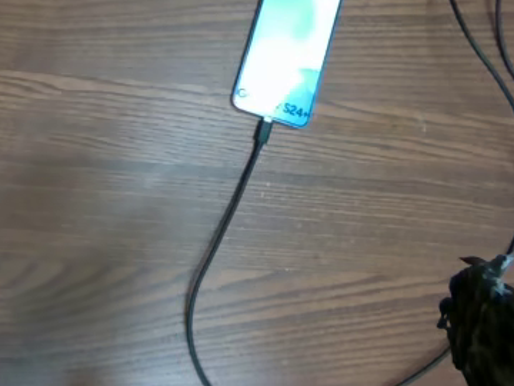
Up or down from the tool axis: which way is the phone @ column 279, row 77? Go down.
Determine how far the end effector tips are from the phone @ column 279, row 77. It measures 14.0 in.
